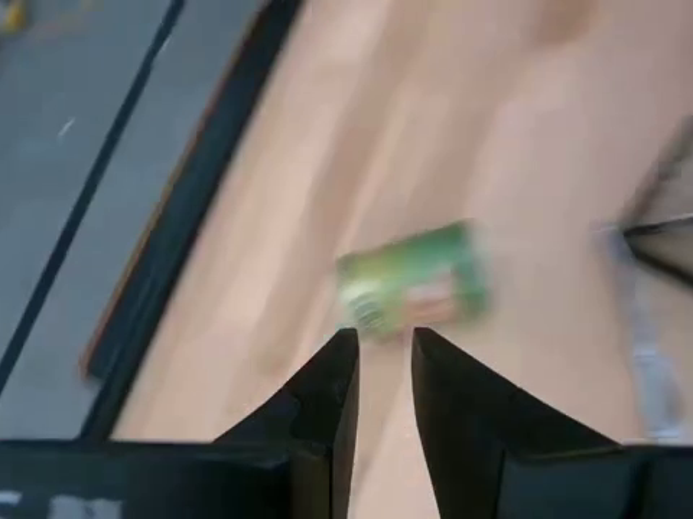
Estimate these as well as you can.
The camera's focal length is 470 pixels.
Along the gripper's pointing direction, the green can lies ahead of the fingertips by 197 mm.
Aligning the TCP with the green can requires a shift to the right.
